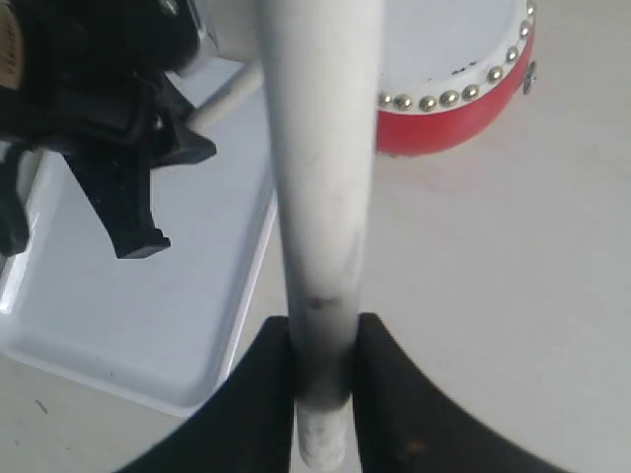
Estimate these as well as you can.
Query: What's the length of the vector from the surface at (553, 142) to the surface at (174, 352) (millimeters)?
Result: The surface at (553, 142) and the surface at (174, 352) are 313 millimeters apart.
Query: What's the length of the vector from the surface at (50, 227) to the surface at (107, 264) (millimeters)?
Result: The surface at (50, 227) and the surface at (107, 264) are 58 millimeters apart.
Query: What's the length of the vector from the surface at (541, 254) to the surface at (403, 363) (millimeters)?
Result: The surface at (541, 254) and the surface at (403, 363) are 282 millimeters apart.
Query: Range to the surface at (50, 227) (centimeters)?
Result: The surface at (50, 227) lies at roughly 38.9 centimeters from the camera.
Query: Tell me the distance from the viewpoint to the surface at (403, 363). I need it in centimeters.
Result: The distance between the lens and the surface at (403, 363) is 9.2 centimeters.
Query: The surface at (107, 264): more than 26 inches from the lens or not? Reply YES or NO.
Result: NO
